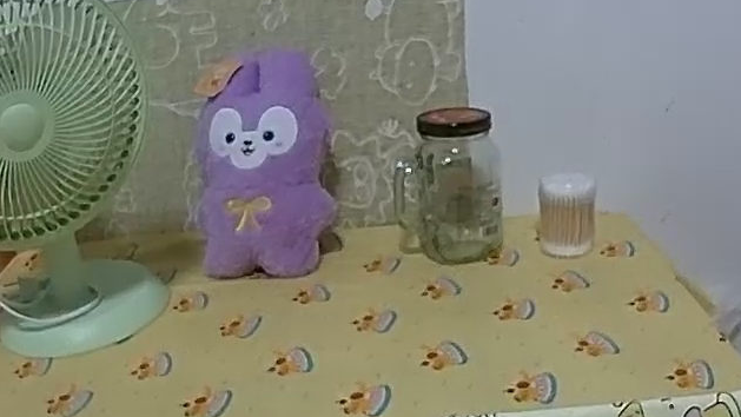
the purple plush bunny toy at pixel x=264, y=134 actual length ... 22 centimeters.
closest between the purple plush bunny toy at pixel x=264, y=134 and the green fan at pixel x=15, y=86 ... The green fan.
the green fan at pixel x=15, y=86–the purple plush bunny toy at pixel x=264, y=134 distance ... 27 centimeters.
